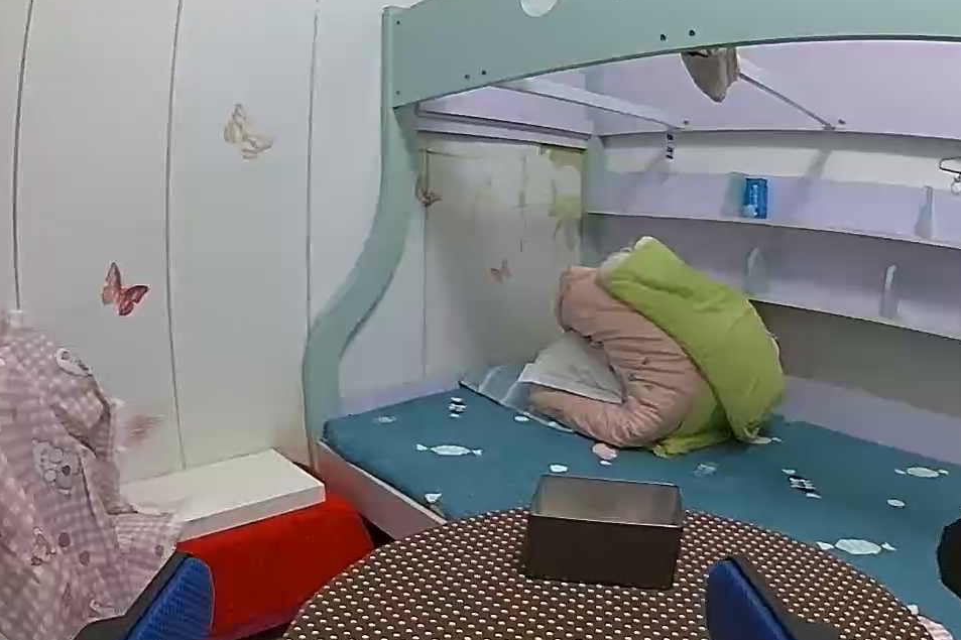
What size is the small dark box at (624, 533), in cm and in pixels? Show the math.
Actual size ≈ 13.9 cm
Opposite edges: (528, 525), (680, 538)
Size in the image = sqrt((680 - 528)^2 + (538 - 525)^2) = 153 px
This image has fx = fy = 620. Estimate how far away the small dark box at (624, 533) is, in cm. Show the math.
Distance from the camera = focal length * actual size / size in the image = 620 * 13.9 / 153 = 56.3 cm
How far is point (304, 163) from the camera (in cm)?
159.2
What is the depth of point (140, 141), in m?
1.300
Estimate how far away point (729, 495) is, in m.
1.330
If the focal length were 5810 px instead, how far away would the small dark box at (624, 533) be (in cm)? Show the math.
Distance from the camera = focal length * actual size / size in the image = 5810 * 13.9 / 153 = 527.8 cm
